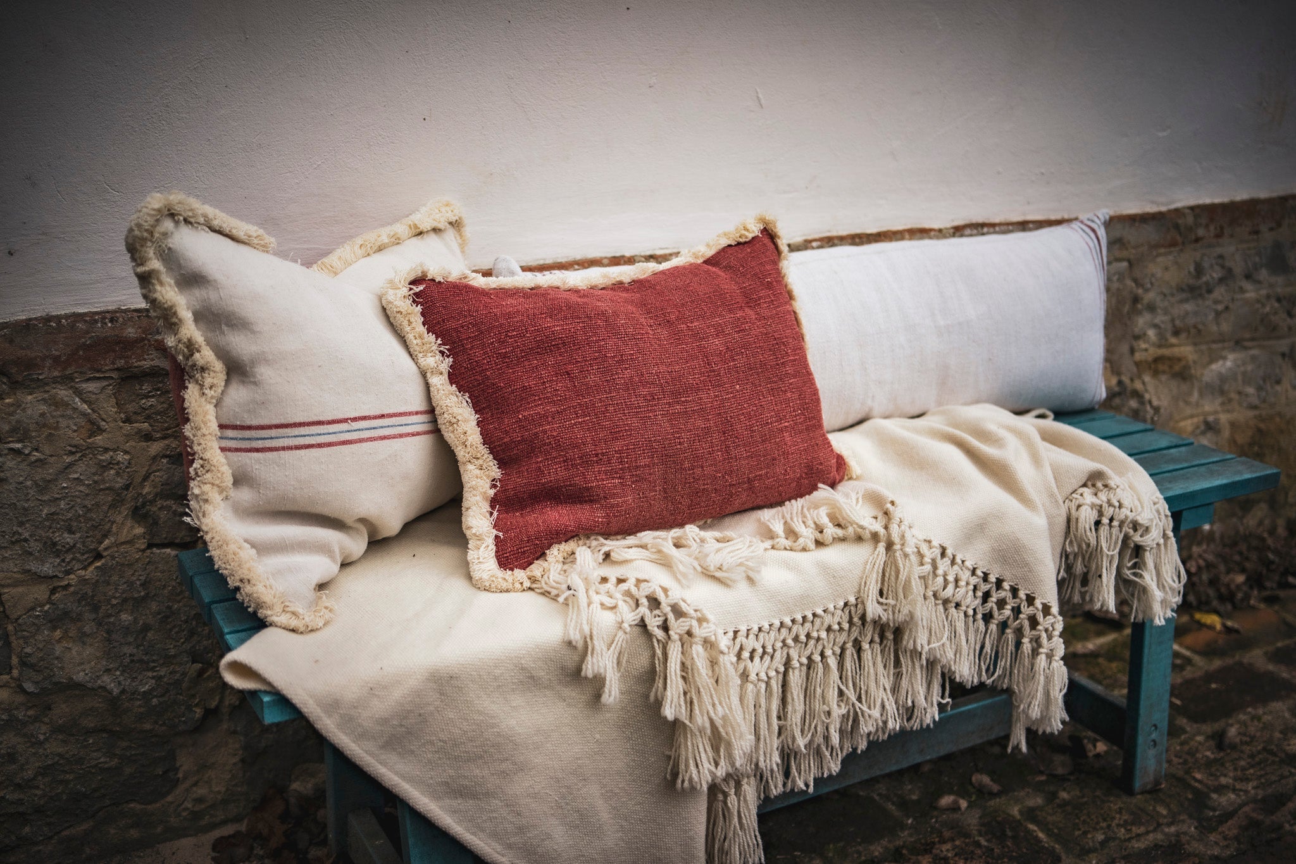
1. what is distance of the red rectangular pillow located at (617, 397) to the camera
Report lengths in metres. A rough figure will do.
1.6 meters
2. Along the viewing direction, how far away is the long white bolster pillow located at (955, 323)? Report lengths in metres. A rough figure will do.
2.0 meters
